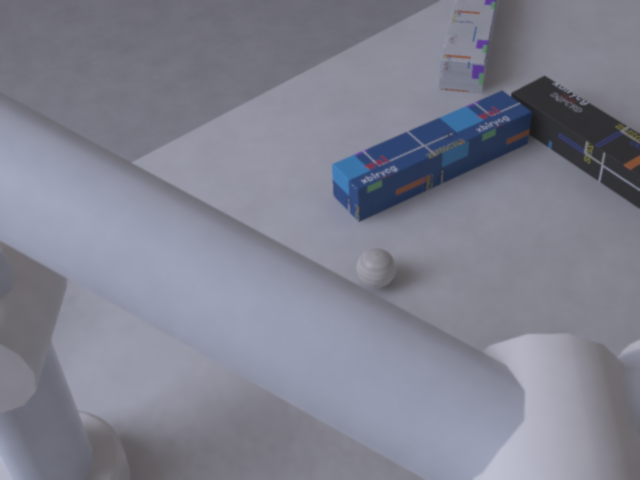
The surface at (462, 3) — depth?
1.061 meters
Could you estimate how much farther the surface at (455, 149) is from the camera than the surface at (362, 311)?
0.510 meters
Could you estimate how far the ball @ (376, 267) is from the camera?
0.792 meters
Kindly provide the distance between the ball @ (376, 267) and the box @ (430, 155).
0.140 meters
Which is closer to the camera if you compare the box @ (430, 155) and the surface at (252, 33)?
the box @ (430, 155)
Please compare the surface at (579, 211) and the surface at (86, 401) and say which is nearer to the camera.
the surface at (86, 401)
